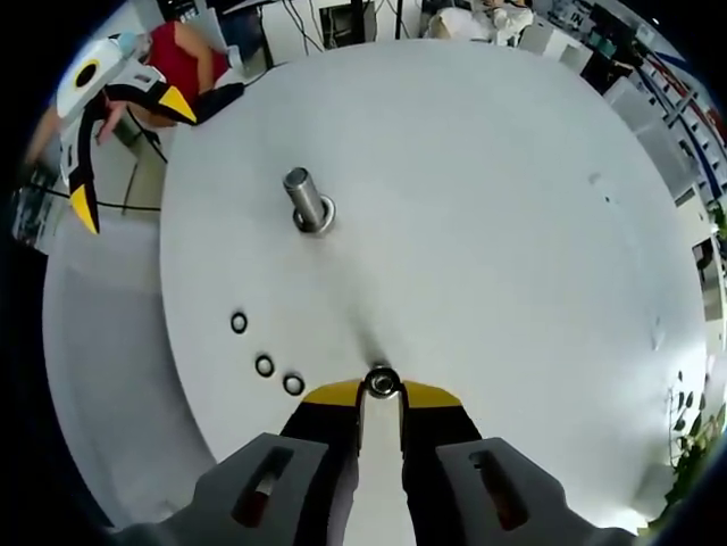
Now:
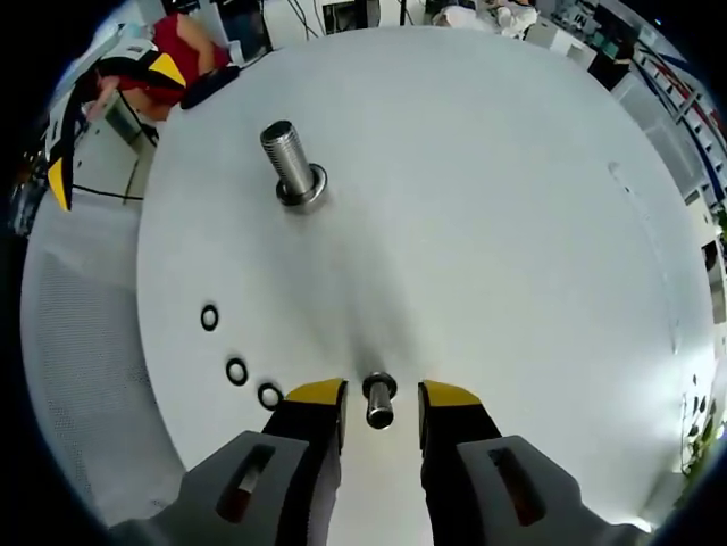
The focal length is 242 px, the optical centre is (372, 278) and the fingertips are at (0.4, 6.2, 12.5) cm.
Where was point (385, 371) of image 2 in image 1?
[390, 368]
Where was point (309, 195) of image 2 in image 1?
[321, 223]
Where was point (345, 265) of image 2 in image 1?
[353, 280]
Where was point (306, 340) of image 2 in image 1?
[323, 339]
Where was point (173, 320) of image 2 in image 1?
[203, 325]
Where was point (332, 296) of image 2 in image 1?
[343, 305]
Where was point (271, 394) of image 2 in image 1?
[294, 383]
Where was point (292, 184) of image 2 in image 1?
[307, 215]
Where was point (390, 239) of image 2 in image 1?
[388, 257]
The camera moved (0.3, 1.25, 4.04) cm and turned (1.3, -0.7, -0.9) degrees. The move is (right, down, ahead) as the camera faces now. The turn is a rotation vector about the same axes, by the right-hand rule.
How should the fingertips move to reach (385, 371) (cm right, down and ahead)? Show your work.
Match in image 1: (390, 368)
Lens distortion: small
With the camera's turn undone = (390, 368) rotated by (-1.3, 0.7, 0.9) degrees = (392, 375)
Parallax in x = 392 - 385 = 7 px, too small to triangulate
Depth by eye ≈ 13.2 cm
Right of the camera ≈ 0.8 cm
Down from the camera ≈ 5.4 cm
Offset = (right, down, depth) - fingertips = (0.8, 5.4, 13.2) - (0.4, 6.2, 12.5) = (0.4, -0.8, 0.7) cm
Would the fingertips close on that exact spot? maybe
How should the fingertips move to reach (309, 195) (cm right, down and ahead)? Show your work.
Match in image 1: (321, 223)
Lens distortion: too large to triangulate
Depth by eye ≈ 14.6 cm
Right of the camera ≈ -4.1 cm
Down from the camera ≈ -5.4 cm
Offset = (right, down, depth) - fingertips = (-4.1, -5.4, 14.6) - (0.4, 6.2, 12.5) = (-4.5, -11.6, 2.1) cm
Would the fingertips close on that exact spot? no
